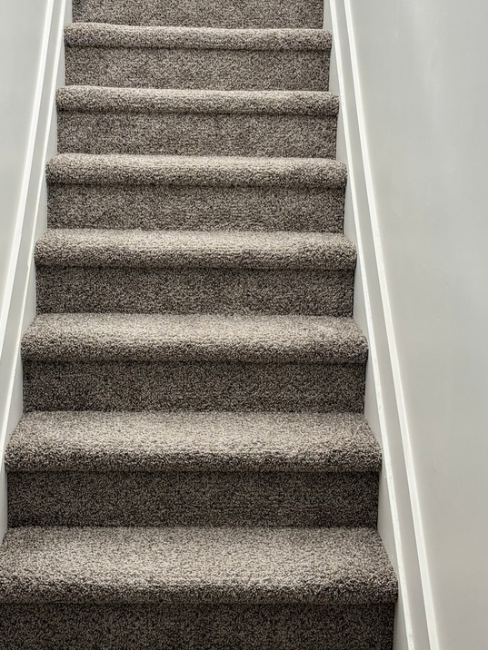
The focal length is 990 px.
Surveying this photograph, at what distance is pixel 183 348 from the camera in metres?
2.17

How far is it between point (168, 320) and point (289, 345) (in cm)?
31

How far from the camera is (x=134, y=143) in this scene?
2.66 meters

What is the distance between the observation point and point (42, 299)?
2372 millimetres

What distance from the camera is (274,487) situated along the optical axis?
2069mm

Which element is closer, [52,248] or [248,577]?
[248,577]

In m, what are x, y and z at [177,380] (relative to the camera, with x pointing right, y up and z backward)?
(-0.15, -0.12, -2.22)

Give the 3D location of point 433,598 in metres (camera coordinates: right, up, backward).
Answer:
(0.32, -0.47, -1.73)

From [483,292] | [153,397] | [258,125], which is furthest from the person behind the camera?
[258,125]

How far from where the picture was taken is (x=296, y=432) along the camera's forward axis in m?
2.13

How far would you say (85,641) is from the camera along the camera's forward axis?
6.24 ft

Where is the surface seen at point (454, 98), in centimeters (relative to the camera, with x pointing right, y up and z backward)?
(35, 37, -162)

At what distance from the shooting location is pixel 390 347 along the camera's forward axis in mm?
2061

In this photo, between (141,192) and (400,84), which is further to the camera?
(141,192)

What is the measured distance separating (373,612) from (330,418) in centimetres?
45

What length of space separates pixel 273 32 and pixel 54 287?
1.04 meters

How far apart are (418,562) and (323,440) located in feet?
1.17

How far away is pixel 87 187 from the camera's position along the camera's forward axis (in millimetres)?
2515

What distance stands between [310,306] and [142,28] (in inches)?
40.5

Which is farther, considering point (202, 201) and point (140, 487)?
point (202, 201)

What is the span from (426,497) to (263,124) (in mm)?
1260

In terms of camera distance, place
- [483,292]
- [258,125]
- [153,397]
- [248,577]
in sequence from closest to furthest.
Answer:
[483,292] → [248,577] → [153,397] → [258,125]

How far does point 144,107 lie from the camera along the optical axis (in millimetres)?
2649
